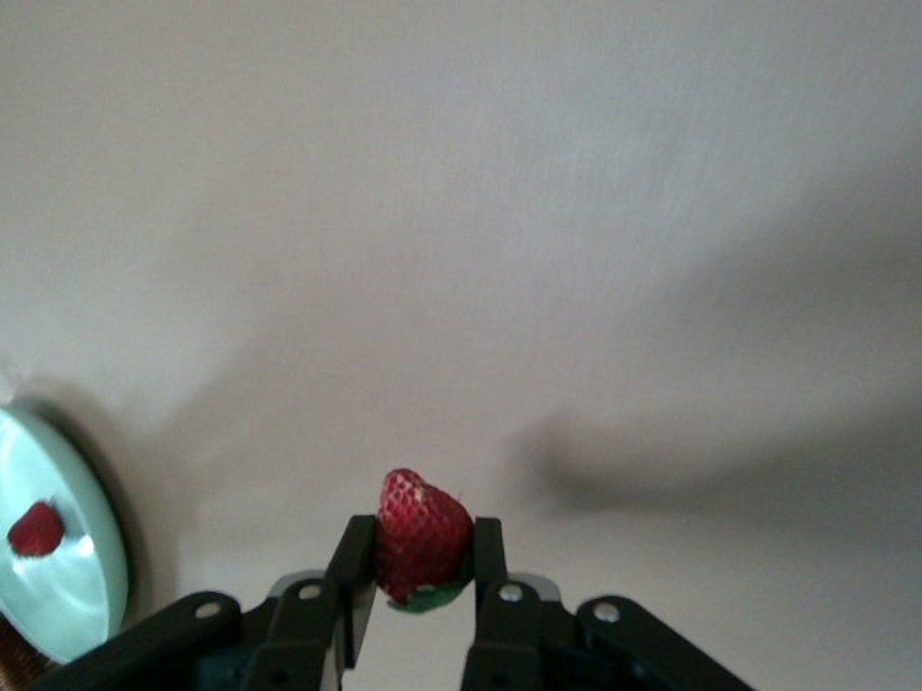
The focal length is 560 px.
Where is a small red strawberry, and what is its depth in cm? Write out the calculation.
Location: (36, 533)
Opposite edges: (22, 518), (53, 549)
Size in pixels = sqrt((53 - 22)^2 + (549 - 518)^2) = 44 px
Real size: about 3.0 cm
Distance = focal length * real size / size in pixels = 560 * 3.0 / 44 = 38.2 cm
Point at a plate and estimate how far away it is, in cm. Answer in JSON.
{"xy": [65, 598], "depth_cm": 41.5}
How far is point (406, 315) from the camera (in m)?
0.221
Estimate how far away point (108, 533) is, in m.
0.345
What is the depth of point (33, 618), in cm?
42.1
